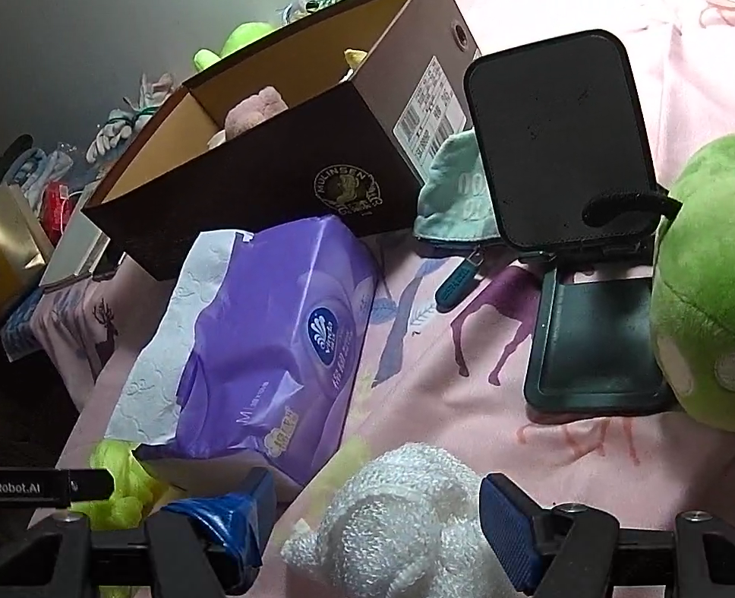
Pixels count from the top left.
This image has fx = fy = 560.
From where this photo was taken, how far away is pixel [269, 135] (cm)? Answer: 33.7
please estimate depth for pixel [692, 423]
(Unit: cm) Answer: 19.1
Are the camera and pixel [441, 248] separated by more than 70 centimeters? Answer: No
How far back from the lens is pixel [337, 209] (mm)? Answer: 378
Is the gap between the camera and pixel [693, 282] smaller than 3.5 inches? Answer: No
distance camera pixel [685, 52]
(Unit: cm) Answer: 34.2
